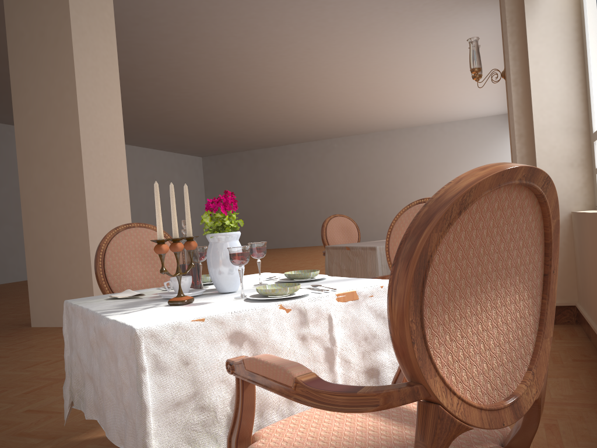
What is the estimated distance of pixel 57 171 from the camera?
532 centimetres

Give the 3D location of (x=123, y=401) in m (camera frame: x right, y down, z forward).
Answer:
(-0.38, 0.38, 1.13)

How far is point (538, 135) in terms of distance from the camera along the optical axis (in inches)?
146

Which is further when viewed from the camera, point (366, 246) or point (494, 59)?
point (494, 59)

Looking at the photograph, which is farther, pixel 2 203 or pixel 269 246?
pixel 269 246

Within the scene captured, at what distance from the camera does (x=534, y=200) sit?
84 centimetres

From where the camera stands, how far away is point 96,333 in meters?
1.32

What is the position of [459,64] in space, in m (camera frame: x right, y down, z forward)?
(3.43, -3.54, 11.04)

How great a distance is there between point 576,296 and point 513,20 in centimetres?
209

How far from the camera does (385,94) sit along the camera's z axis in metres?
13.2

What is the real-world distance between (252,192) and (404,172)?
6.10 m

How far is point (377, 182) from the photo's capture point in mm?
18905

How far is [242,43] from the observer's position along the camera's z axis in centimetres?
876

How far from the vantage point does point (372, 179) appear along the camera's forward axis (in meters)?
19.0

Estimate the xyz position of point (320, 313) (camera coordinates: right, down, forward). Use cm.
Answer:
(5, 21, 130)

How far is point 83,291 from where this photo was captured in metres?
5.26

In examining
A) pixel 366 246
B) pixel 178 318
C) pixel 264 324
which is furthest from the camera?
pixel 366 246

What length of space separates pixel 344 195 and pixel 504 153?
18.8ft

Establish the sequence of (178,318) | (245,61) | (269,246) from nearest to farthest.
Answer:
1. (178,318)
2. (245,61)
3. (269,246)

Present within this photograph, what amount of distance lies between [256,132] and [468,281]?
16.5 m

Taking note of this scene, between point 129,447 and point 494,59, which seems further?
point 494,59

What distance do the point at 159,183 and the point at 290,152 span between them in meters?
5.09

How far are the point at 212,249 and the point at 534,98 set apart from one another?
3.11m
